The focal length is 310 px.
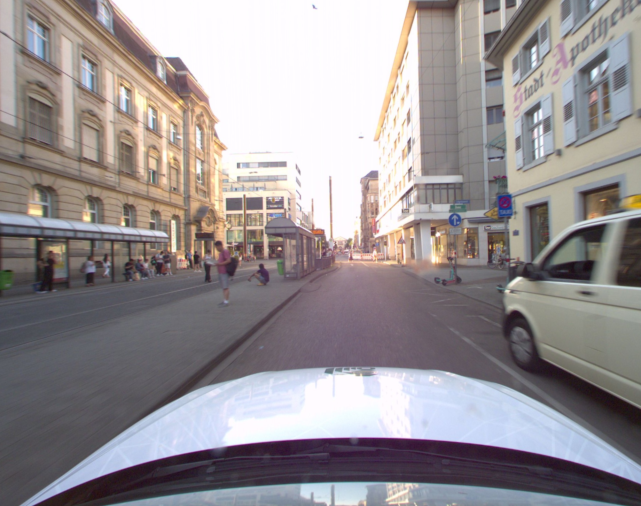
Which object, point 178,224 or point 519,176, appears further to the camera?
point 178,224

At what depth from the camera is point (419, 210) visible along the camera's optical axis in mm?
27140

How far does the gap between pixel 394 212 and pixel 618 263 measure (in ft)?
127

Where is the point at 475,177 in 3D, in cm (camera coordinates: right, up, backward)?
(1356, 645, -2573)

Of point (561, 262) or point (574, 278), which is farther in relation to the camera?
point (561, 262)

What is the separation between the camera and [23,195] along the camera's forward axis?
17664 mm

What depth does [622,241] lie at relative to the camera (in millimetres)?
2514

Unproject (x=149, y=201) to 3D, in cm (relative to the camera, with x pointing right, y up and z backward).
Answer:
(-1453, 441, -2807)

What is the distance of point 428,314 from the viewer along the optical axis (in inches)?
287

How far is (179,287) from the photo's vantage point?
1450cm

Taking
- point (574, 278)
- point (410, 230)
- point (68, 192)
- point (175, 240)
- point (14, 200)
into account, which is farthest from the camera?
point (410, 230)

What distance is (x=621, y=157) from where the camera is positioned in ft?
24.0

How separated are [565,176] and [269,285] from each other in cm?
1122

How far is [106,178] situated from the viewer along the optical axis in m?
23.4

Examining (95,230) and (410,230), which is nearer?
(95,230)

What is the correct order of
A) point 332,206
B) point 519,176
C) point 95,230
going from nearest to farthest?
1. point 519,176
2. point 95,230
3. point 332,206

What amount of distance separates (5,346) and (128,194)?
22908mm

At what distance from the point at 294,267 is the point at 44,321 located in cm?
1205

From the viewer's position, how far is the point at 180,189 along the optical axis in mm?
33386

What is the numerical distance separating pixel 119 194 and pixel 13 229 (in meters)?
14.2

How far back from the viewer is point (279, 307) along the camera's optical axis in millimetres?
8338

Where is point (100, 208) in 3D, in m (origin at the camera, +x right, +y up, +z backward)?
(-15.21, 3.09, -23.04)

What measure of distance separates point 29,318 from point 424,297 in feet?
34.1
